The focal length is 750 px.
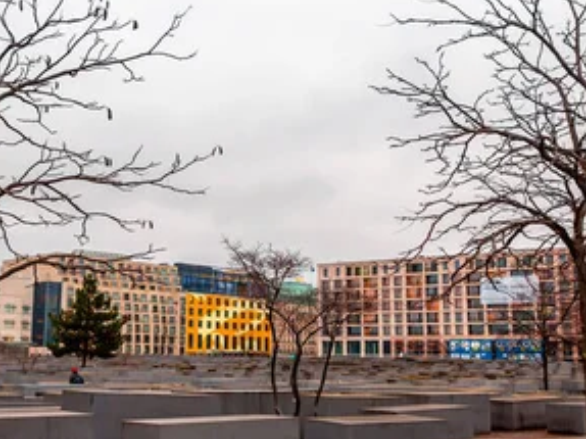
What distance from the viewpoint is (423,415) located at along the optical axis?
49.8 ft

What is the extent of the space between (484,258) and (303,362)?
54915 mm

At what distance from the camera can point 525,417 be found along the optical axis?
2036 cm

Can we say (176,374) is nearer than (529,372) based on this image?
Yes

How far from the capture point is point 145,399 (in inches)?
503

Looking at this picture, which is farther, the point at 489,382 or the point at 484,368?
the point at 484,368

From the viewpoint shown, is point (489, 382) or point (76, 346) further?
point (76, 346)

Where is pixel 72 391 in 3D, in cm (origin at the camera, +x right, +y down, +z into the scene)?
(-401, 312, 1314)

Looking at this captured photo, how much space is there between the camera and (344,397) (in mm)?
17867

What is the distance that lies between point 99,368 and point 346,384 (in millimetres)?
26028

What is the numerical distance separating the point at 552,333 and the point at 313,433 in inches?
629

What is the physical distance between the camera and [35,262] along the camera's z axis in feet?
29.7

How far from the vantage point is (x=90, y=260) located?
426 inches

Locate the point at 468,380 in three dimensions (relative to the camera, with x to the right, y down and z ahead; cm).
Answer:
(1010, 942, 4409)

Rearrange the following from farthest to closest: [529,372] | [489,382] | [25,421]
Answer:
[529,372]
[489,382]
[25,421]

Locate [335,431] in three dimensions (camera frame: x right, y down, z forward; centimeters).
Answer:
(70, 356, 1245)

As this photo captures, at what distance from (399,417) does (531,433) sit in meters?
6.97

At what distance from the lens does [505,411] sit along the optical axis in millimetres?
20399

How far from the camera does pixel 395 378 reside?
44875 mm

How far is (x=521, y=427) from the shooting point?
20.3m

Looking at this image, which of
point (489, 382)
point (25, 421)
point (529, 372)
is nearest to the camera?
point (25, 421)

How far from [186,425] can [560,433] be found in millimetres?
12679

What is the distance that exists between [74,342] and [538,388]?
132ft
